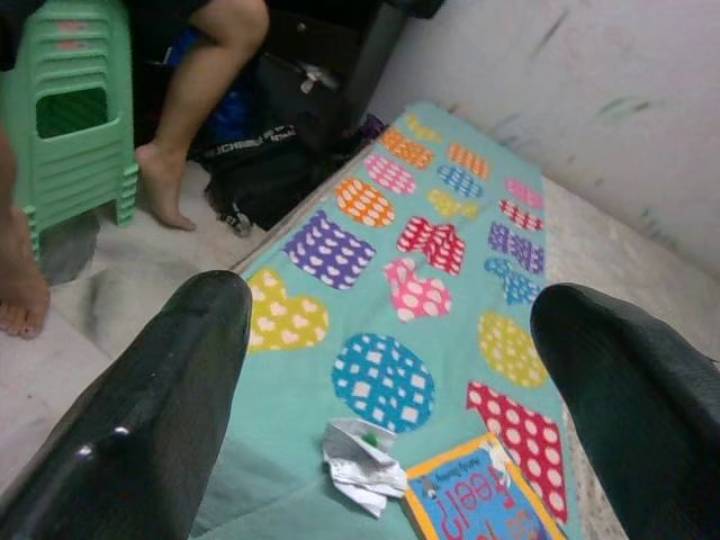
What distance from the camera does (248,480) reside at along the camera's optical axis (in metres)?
0.396

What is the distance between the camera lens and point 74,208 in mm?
897

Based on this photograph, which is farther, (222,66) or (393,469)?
(222,66)

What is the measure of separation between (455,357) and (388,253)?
0.654 feet

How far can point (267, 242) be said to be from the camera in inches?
24.84

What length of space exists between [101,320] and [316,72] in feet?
2.584

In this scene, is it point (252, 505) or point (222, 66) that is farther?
point (222, 66)

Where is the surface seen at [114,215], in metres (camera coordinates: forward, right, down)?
(1.054, -0.575, -0.127)

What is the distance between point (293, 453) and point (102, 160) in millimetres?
765

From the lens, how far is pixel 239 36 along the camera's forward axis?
3.049 ft

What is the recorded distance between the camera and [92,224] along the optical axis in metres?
1.026

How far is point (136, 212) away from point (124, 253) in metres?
0.152

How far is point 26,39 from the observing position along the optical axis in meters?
0.665

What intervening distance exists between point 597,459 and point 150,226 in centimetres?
116.7

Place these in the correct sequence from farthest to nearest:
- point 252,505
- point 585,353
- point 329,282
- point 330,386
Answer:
1. point 329,282
2. point 330,386
3. point 252,505
4. point 585,353

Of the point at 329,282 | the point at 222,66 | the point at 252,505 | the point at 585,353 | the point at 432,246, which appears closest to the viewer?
the point at 585,353

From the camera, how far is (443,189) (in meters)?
1.004

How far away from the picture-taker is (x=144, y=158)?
100.7cm

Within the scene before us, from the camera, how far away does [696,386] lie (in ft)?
0.204

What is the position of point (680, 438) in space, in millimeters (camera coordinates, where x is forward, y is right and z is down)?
(60, 42, 22)

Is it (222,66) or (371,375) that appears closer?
(371,375)

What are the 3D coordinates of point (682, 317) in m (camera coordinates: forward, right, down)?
(1.097, 0.770, 0.114)

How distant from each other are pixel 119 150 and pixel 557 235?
3.294ft
